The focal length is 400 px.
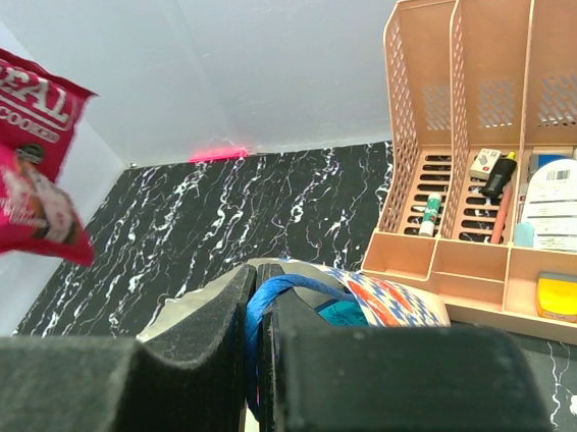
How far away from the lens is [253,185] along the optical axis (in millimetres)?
839

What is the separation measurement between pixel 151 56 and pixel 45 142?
1.637 ft

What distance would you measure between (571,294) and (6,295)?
0.986 meters

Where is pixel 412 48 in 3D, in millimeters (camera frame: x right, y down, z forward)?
(176, -239, 577)

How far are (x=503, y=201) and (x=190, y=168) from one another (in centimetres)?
67.8

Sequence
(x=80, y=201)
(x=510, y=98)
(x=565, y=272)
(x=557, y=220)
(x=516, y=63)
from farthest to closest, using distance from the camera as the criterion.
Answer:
(x=80, y=201), (x=510, y=98), (x=516, y=63), (x=557, y=220), (x=565, y=272)

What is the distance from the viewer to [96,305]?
2.516ft

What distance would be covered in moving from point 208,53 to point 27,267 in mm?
608

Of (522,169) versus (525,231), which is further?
(522,169)

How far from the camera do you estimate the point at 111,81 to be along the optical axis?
895 mm

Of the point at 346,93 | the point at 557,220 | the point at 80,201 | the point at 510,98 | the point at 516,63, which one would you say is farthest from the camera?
the point at 80,201

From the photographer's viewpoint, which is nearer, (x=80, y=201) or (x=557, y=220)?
(x=557, y=220)

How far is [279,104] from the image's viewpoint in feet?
2.689

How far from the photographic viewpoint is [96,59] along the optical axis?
861mm

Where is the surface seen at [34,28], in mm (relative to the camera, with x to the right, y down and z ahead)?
(-541, -400, 841)

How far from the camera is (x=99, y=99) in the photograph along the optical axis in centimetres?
94.5

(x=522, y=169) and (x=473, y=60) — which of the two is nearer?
(x=473, y=60)

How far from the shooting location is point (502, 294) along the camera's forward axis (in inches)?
18.60

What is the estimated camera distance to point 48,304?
823 millimetres

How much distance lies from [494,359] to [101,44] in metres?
0.966

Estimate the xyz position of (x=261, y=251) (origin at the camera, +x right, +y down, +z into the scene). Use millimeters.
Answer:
(-48, 62, 709)

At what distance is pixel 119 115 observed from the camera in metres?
0.968

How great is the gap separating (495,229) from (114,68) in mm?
808
